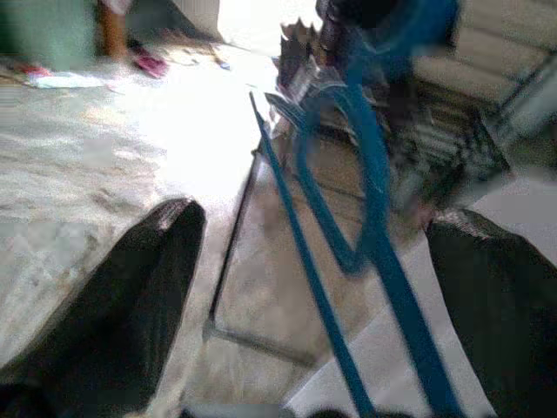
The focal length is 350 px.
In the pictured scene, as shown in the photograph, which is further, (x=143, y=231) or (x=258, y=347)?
(x=258, y=347)

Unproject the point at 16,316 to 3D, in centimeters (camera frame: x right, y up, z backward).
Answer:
(-59.5, -24.5, -80.6)

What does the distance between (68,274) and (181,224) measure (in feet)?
3.224

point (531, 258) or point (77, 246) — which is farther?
point (77, 246)

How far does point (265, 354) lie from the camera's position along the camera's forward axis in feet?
2.839

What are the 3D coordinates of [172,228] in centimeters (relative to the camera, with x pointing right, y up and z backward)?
(-2.3, -0.4, -7.7)

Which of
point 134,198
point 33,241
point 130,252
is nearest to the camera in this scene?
point 130,252

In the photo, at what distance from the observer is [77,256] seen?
0.947 meters

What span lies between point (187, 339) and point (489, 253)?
872mm

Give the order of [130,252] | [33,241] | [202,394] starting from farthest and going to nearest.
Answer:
[33,241] → [202,394] → [130,252]

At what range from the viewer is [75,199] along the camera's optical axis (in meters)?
1.097

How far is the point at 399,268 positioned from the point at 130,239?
0.227ft

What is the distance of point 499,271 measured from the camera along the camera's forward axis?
7.0 cm

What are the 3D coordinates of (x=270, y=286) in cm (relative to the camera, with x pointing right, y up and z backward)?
(-2.3, -22.4, -101.9)

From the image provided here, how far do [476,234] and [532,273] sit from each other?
0.54 inches

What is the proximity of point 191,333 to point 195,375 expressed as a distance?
9.9cm

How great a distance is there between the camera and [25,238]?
95.5cm

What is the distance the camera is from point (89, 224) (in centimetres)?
103.5

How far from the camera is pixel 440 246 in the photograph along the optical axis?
92 millimetres

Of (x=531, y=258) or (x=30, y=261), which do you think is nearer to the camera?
(x=531, y=258)

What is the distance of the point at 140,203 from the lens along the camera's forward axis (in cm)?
114.9

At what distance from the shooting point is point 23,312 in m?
0.816

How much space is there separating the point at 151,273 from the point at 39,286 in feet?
3.253
